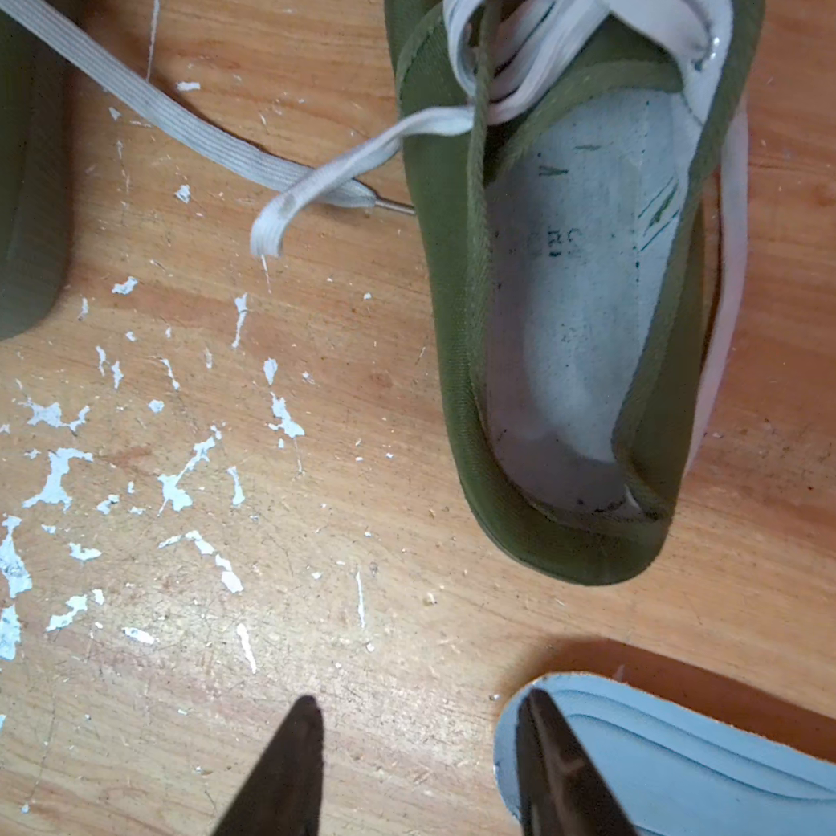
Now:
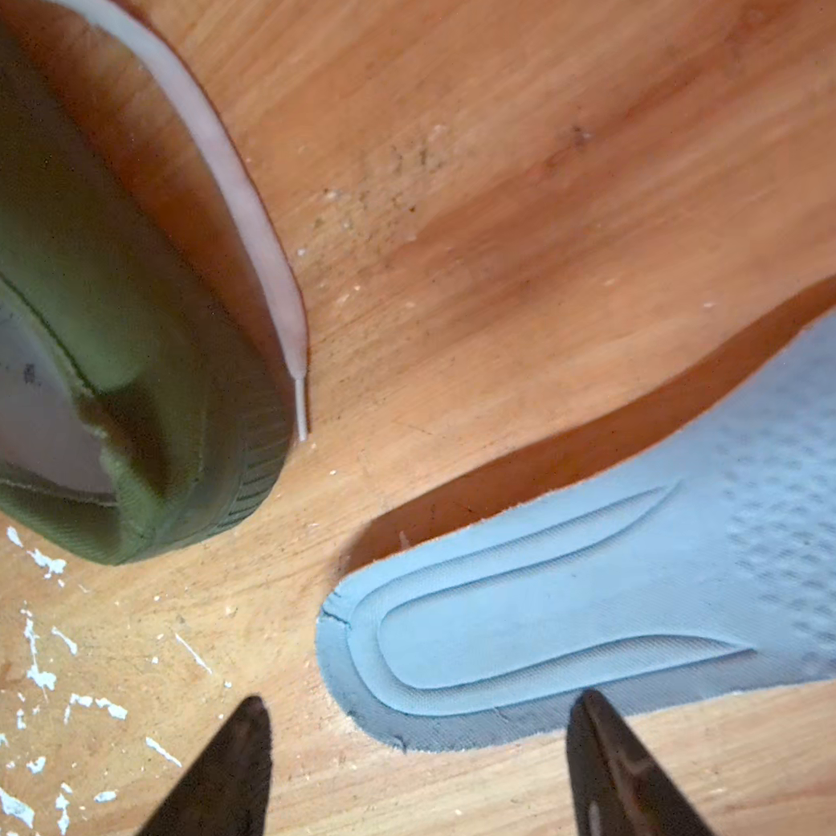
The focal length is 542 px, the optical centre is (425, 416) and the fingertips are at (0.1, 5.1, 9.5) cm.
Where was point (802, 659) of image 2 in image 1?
out of view
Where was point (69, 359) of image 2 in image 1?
[641, 417]
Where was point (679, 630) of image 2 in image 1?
out of view
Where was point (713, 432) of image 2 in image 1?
out of view
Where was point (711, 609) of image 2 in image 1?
out of view
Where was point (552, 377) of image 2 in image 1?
[809, 664]
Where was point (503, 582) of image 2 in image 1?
[685, 765]
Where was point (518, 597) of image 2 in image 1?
[686, 782]
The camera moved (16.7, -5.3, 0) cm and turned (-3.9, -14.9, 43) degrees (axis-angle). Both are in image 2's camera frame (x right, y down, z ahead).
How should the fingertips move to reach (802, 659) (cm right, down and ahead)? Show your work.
Match in image 1: out of view, so can't triangulate
Depth ≈ 14.4 cm
Right of the camera ≈ 10.1 cm
Down from the camera ≈ 6.1 cm
From the fingertips = (right, down, depth) - fingertips = (10.1, 6.1, 14.4) - (0.1, 5.1, 9.5) = (10.0, 1.0, 4.9) cm
Would closing now pinch that exact spot? no
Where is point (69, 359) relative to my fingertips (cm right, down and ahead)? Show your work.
Match in image 1: (641, 417)
Lens distortion: small
Corrected for the turn = (641, 417) rotated by (3.9, 14.9, -43) degrees = (733, 154)
Parallax in x = 733 - 69 = 664 px
Pixels from centre = 733 - 425 = 308 px
Depth = (focal length * move right - pixels from centre * move ahead) / parallax = (542 * 16.7 - 308 * 0) / 664 = (9051.4 - 0) / 664 = 9051.4 / 664 = 13.6 cm
Right of the camera = (x - centre x) * depth / focal length = (69 - 425) * 13.6 / 542 = -8.9 cm
Down from the camera = (y - centre y) * depth / focal length = (359 - 416) * 13.6 / 542 = -1.4 cm
From the fingertips = (right, down, depth) - fingertips = (-8.9, -1.4, 13.6) - (0.1, 5.1, 9.5) = (-9.0, -6.5, 4.1) cm
Would closing now pinch that exact spot? no
